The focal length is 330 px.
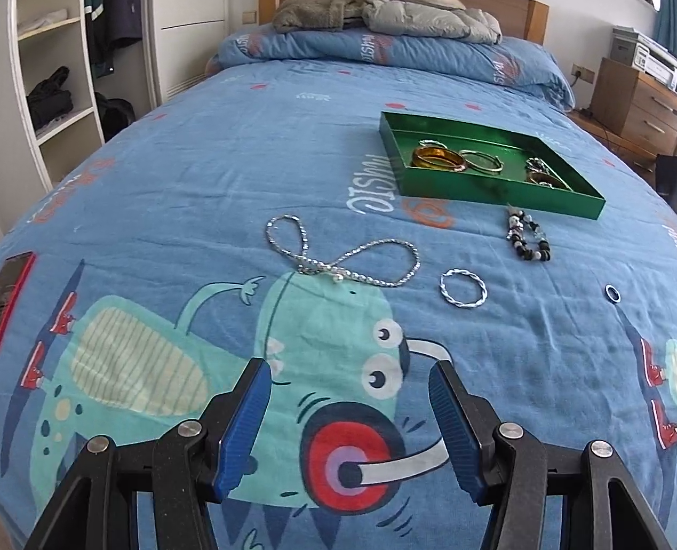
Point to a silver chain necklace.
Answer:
(343, 257)

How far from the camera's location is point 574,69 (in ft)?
4.218

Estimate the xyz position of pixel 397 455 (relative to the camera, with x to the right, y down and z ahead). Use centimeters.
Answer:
(3.4, 10.7, 17.1)

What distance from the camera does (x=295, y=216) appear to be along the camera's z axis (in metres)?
0.316

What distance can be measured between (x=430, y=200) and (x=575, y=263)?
0.575 ft

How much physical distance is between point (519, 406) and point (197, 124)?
0.663m

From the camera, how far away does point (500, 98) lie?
0.884 m

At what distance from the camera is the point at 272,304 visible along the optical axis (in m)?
0.243

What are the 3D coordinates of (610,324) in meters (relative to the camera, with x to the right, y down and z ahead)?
(0.250, 0.045, 0.224)

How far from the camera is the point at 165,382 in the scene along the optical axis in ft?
0.646

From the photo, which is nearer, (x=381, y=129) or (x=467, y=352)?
(x=467, y=352)

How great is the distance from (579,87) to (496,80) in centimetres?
92.9

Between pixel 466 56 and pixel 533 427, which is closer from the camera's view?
pixel 533 427

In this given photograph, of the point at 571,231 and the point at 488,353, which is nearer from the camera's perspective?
the point at 488,353

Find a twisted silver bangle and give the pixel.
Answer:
(463,289)

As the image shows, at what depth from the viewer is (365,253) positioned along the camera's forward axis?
0.283 metres

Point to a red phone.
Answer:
[4,305]

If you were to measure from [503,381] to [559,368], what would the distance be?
5.3 cm

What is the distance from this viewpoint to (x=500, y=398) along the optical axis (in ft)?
0.632

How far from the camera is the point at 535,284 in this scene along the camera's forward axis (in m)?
0.260
